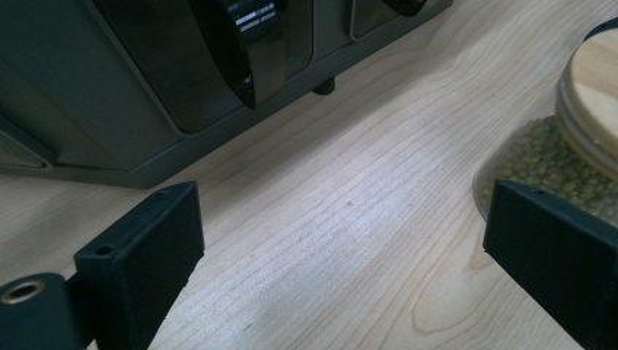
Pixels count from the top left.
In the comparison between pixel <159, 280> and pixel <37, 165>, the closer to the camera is pixel <159, 280>.
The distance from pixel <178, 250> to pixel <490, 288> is 5.5 inches.
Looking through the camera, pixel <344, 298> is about 5.8 inches away.
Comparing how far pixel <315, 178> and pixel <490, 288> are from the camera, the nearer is pixel <490, 288>.
